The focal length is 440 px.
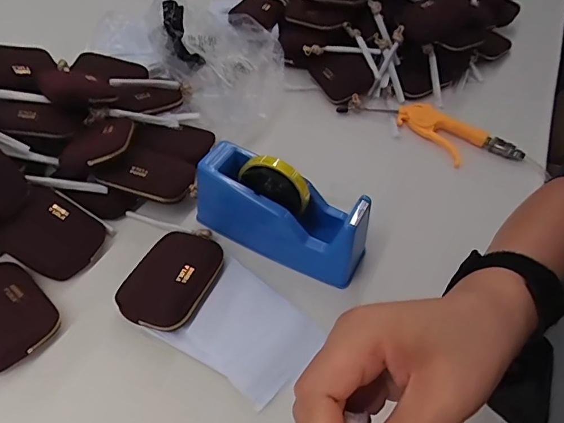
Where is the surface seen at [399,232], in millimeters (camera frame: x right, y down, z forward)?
(179, 32, 675)

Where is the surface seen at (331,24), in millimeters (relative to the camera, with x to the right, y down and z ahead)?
(86, -322, 762)

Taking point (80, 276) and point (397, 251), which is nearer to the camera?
point (80, 276)

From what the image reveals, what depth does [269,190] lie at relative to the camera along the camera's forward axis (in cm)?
49.0

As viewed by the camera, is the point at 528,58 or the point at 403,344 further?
the point at 528,58

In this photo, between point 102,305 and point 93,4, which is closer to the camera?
point 102,305

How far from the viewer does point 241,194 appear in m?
0.49

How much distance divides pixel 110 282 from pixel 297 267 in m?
0.21

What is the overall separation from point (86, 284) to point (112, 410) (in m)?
0.14

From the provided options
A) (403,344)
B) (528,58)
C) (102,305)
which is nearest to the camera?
(403,344)

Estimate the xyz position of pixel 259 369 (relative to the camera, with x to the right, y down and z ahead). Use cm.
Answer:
(-2.2, 15.4, 43.2)

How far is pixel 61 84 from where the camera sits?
23.42 inches

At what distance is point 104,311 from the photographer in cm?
46.6

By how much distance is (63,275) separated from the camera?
1.624 ft

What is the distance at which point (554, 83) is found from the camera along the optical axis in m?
1.16

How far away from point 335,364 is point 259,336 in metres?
0.27

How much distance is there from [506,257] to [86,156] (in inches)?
18.57

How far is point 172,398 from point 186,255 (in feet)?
0.48

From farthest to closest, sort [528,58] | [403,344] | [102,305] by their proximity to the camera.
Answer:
1. [528,58]
2. [102,305]
3. [403,344]

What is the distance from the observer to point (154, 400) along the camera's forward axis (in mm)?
436

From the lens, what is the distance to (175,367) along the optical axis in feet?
1.46

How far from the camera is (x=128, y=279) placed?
46.4 centimetres

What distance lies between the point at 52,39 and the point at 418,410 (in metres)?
1.33
